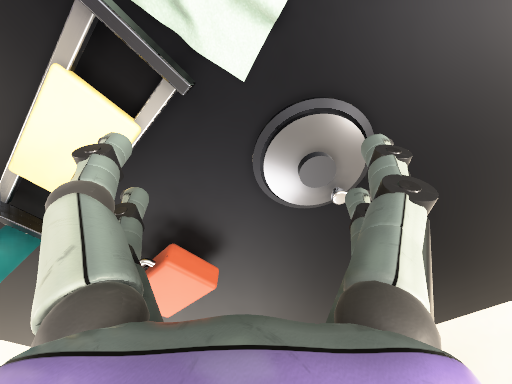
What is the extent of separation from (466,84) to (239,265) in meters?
0.448

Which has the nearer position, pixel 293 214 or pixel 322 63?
pixel 322 63

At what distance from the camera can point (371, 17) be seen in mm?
218

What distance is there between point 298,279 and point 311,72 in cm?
41.2

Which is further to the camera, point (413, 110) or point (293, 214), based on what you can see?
point (293, 214)

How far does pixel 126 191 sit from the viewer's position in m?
0.137

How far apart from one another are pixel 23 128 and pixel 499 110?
0.595 meters

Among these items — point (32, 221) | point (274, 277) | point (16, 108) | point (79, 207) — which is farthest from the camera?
point (274, 277)

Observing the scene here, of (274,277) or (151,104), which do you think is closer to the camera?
(151,104)

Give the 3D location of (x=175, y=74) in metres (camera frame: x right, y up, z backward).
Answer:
(-0.079, 0.115, -0.210)

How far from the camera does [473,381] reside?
1.23 inches

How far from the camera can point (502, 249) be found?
0.434m

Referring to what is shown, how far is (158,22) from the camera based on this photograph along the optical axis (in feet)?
0.715

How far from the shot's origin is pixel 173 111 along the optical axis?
26.8 cm

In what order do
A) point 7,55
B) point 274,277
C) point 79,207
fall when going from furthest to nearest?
point 274,277
point 7,55
point 79,207

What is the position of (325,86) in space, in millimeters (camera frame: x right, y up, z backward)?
(83, 125, -255)

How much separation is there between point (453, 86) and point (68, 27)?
421 mm

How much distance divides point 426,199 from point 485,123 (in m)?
0.341

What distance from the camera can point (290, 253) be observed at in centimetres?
43.1

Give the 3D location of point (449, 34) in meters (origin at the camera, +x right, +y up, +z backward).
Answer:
(0.205, 0.167, -0.227)

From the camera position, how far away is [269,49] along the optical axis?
232 mm

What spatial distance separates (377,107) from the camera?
269 mm

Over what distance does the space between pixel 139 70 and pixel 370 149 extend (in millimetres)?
258
